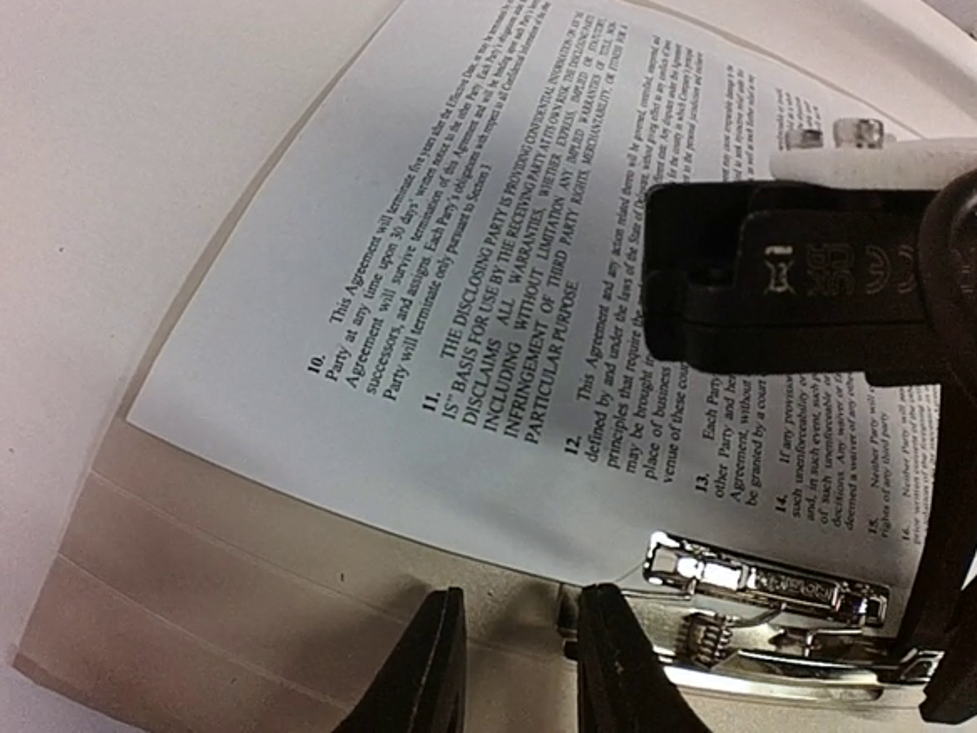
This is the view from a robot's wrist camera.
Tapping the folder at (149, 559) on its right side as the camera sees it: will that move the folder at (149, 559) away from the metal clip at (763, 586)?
yes
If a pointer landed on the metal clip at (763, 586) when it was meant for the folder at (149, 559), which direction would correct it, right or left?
left
